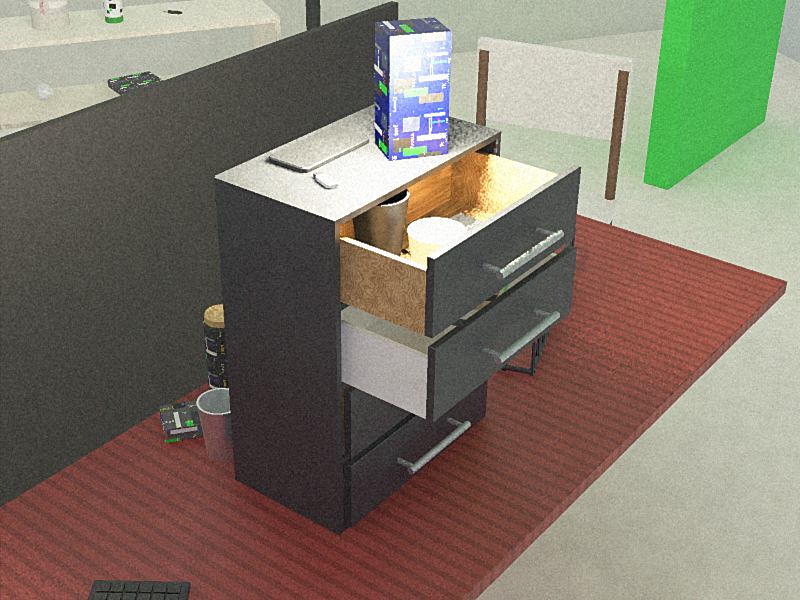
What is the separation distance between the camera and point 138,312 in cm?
237.3

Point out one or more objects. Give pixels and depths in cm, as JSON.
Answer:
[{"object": "plug", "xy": [325, 180], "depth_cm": 154.3}, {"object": "phone", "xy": [319, 149], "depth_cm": 162.9}]

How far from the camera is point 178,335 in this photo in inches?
98.06

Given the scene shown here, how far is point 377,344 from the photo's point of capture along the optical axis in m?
1.522

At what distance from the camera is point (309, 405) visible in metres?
1.631

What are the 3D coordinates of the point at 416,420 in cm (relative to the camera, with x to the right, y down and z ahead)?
(2.4, 17.9, 176.2)

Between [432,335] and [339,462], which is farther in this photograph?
[339,462]

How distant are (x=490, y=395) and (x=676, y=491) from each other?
1.038m

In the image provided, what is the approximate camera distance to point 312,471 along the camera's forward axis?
168.7cm

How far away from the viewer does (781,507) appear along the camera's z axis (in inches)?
111.21

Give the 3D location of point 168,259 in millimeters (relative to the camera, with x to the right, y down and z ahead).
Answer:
(-466, -82, 2393)

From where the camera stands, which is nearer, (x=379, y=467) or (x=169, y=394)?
(x=379, y=467)

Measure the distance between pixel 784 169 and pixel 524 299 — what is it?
10.697ft

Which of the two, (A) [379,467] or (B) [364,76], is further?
(B) [364,76]

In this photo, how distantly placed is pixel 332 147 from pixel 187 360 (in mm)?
1030

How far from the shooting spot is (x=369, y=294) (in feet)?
4.902

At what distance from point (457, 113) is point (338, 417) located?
355.9cm

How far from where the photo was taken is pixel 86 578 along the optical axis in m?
1.626
